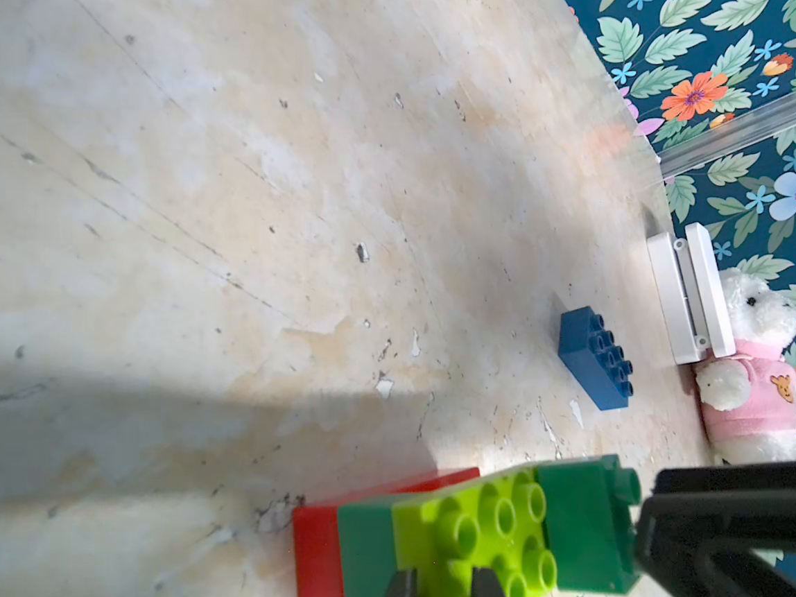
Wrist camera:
> What distance is there between the lime-green studded plastic brick seen at <473, 524> and the blue brick seen at <589, 351>? Give it in centimeters. Say it as you would aloud.
Eighteen centimetres.
> The blue brick seen at <589, 351>: how long? Give it in centimeters. Say it as you would aloud.
Seven centimetres.
> Check which of the lime-green studded plastic brick seen at <473, 524> and the blue brick seen at <589, 351> is farther from the camera.
The blue brick.
